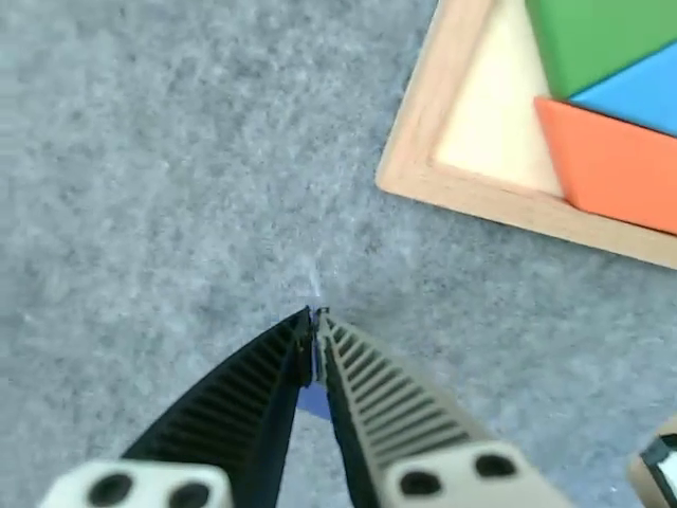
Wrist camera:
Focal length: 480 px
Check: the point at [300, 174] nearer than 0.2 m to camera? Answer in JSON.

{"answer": true}

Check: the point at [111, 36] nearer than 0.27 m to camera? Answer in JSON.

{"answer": true}

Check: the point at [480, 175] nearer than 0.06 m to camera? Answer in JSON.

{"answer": false}

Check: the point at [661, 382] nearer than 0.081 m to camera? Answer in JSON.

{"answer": false}

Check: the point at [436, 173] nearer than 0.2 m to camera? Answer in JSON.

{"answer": true}

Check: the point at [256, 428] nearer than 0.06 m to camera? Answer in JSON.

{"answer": false}

